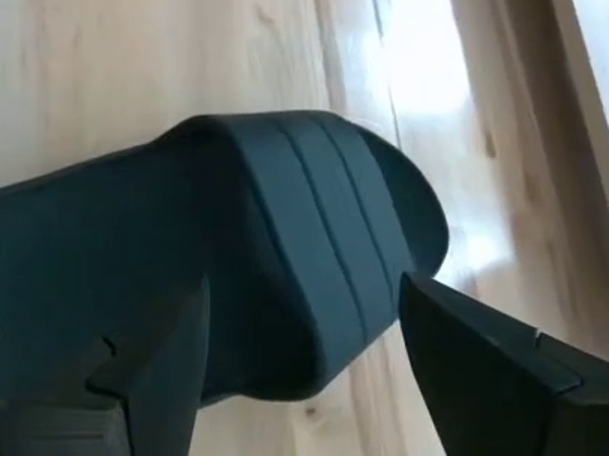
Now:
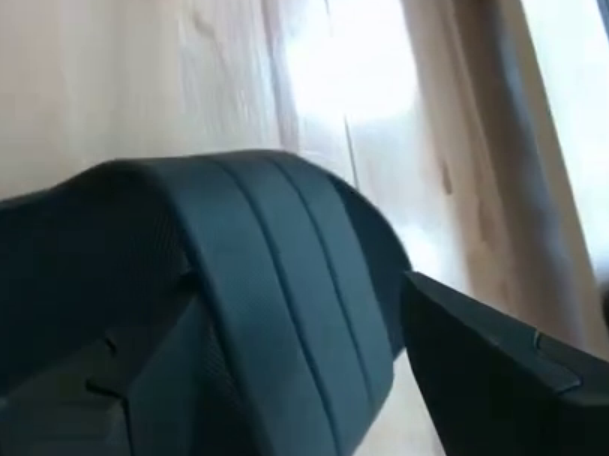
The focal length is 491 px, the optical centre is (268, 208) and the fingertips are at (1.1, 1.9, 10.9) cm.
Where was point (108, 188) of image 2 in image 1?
[192, 142]
